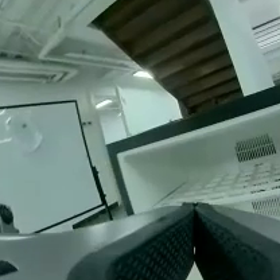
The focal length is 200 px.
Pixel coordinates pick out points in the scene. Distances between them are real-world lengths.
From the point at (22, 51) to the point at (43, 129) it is 184 cm.
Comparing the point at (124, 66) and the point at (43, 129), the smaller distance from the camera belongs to the point at (43, 129).
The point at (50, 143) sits 158 cm from the camera.
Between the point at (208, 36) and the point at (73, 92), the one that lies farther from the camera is the point at (73, 92).
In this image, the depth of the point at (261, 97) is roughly 20 cm.
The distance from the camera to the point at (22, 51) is 266 cm.
